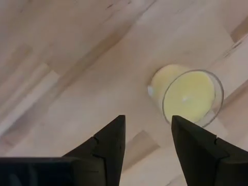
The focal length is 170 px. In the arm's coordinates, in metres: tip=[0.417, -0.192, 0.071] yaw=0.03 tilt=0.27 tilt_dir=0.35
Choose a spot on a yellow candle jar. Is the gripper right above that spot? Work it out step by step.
Yellow candle jar: pixel (188, 95)
Going straight down, the gripper lands at: (127, 98)
Gap right in the image ≈ 0.039 m
Gap up in the image ≈ 0.012 m
Image right, in the arm's axes = (cos(yaw), sin(yaw)) = (cos(0.03), sin(0.03)) = (1.000, 0.030)
Image up, in the arm's axes = (-sin(yaw), cos(yaw)) = (-0.030, 1.000)
Move = gap right × image right + gap up × image up = 0.039 × (1.000, 0.030) + 0.012 × (-0.030, 1.000) = (0.039, 0.013) m
Target = tip + move = (0.417, -0.192) + (0.039, 0.013) = (0.456, -0.179) m
Length of the move = √(0.039² + 0.013²) = 0.041 m
Lined up (within 0.02 m)? 0.041 ≥ 0.02, so no
